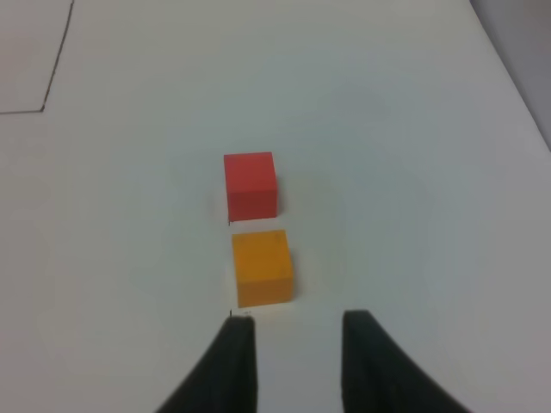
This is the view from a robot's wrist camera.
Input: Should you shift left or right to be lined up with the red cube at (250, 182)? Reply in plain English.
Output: Relative to my fingers, the red cube at (250, 182) is on my left.
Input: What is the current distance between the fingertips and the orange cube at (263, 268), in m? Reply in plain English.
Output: Distance from the fingertips to the orange cube at (263, 268): 0.240 m.
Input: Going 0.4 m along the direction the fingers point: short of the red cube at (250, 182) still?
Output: no
